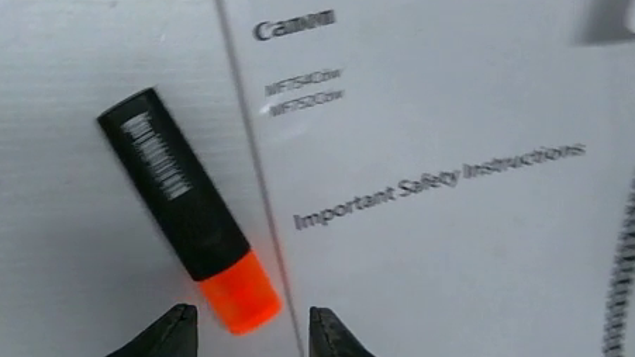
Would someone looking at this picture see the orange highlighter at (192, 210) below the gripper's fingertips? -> no
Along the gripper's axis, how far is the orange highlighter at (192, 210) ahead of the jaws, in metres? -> ~0.064 metres
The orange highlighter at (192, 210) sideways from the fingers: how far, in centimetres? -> 2.5 centimetres to the left
